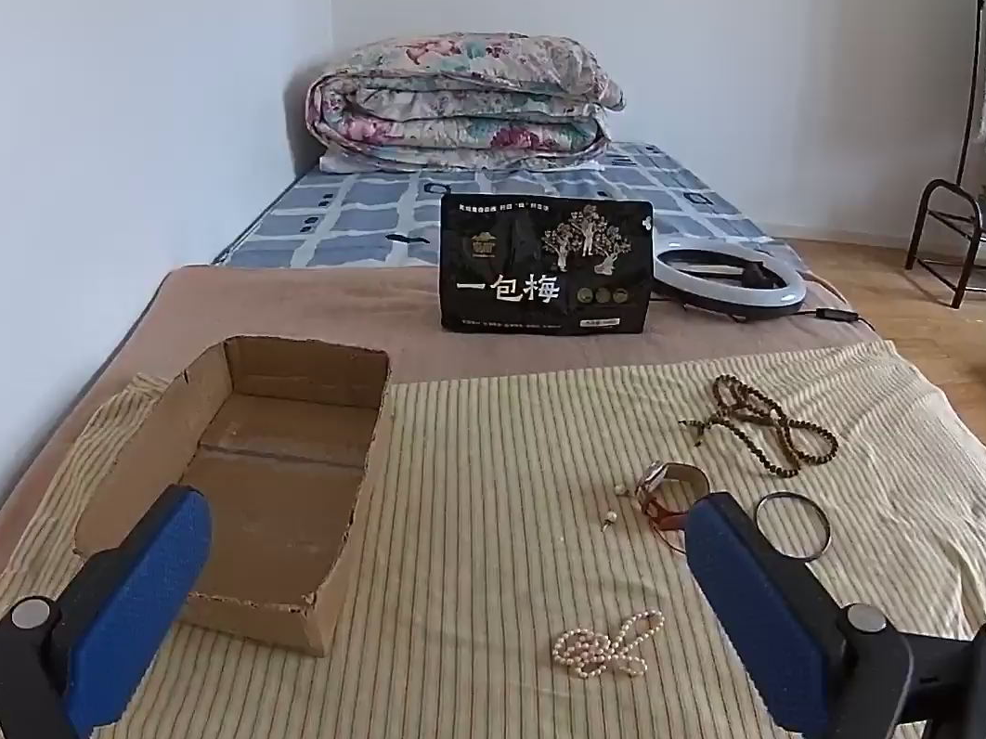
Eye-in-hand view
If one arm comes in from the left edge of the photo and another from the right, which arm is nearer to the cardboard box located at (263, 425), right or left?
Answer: left
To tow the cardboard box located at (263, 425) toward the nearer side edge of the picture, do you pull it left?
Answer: yes
